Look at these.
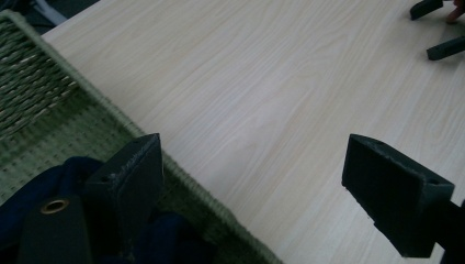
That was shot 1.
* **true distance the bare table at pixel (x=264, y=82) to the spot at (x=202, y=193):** 21.9cm
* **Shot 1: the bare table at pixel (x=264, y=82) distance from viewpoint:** 32.6cm
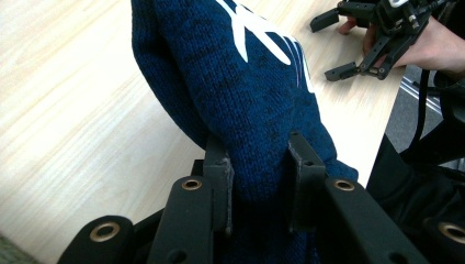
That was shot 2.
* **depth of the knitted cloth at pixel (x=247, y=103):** 8.7cm
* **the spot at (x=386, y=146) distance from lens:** 41.0cm
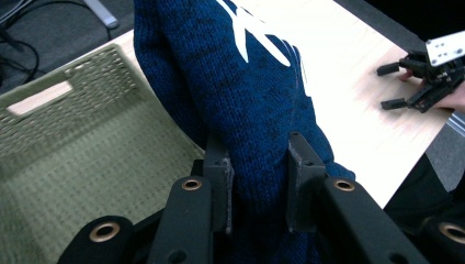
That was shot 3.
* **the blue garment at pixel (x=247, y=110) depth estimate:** 8.7cm
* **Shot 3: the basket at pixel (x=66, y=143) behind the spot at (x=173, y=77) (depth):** 29.4cm
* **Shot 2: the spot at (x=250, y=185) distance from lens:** 8.6cm
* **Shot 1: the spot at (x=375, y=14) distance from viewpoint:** 39.5cm
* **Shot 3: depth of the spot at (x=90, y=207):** 36.4cm
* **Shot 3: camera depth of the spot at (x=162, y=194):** 37.9cm
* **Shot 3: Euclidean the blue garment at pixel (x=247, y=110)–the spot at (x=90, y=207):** 37.7cm
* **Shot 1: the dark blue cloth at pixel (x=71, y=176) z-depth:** 15.8cm
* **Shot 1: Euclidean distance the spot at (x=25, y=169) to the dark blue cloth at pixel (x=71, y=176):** 16.2cm
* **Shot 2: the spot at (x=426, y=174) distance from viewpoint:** 40.0cm
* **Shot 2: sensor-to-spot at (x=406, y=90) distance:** 116.2cm
